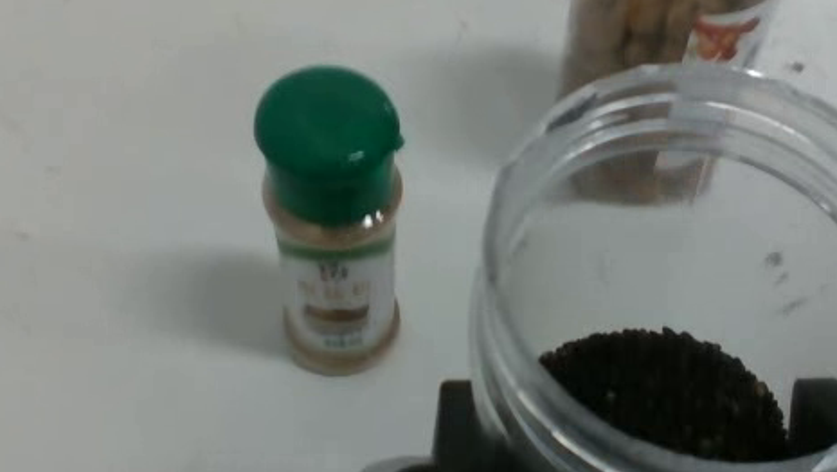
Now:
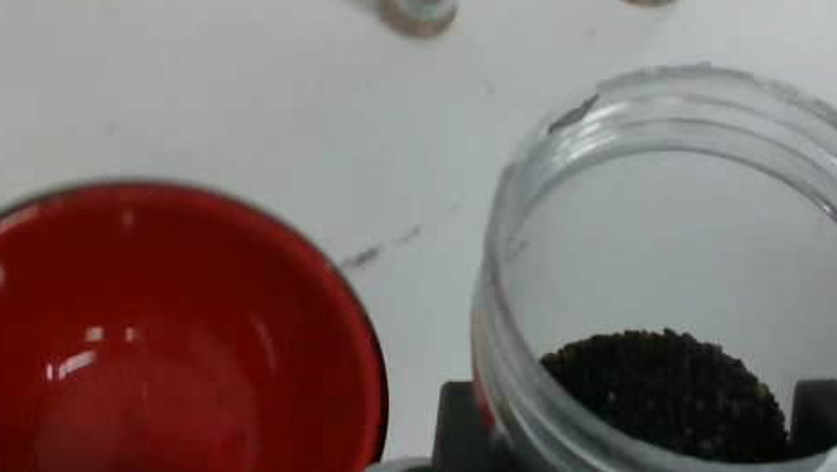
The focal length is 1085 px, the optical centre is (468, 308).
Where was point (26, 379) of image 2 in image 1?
out of view
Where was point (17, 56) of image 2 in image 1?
out of view
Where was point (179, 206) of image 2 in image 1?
out of view
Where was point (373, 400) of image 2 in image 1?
out of view
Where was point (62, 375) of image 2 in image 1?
out of view
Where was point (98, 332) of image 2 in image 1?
out of view
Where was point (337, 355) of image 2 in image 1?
out of view
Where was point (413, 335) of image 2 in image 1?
out of view
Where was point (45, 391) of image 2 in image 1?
out of view
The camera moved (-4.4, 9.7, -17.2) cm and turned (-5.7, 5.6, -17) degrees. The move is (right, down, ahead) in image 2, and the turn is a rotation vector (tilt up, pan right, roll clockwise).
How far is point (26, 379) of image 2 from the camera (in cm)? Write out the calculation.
Match in image 1: out of view, so can't triangulate
Depth by eye ≈ 38.1 cm
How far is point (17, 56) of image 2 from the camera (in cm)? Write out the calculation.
Match in image 1: out of view, so can't triangulate
Depth by eye ≈ 45.1 cm
